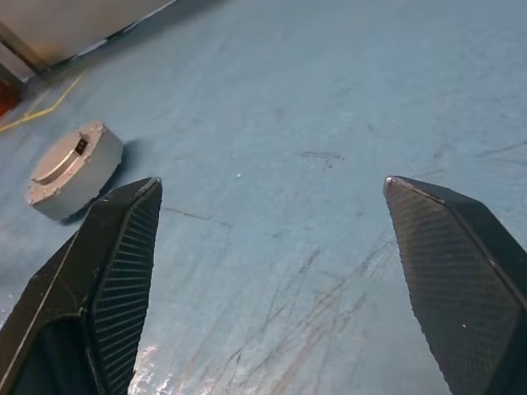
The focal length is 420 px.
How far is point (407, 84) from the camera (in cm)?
22.1
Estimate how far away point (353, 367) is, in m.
0.143
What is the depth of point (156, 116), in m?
0.402
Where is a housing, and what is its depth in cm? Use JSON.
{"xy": [76, 169], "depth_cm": 32.9}
